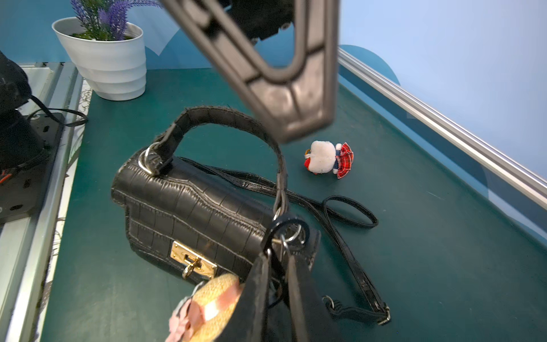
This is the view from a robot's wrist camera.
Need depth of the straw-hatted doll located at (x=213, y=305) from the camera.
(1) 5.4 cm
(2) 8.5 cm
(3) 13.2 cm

(3) 13.2 cm

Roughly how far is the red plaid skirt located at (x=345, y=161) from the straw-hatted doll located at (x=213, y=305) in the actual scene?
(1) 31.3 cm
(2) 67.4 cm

(1) 31.3 cm

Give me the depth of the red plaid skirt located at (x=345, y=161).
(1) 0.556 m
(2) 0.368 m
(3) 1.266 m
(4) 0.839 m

(2) 0.368 m

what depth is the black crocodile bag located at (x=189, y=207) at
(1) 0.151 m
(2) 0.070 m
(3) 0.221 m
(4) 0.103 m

(1) 0.151 m

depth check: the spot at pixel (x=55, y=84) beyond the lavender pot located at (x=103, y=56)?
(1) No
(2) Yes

(2) Yes

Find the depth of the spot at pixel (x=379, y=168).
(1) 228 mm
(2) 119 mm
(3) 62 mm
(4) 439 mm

(4) 439 mm

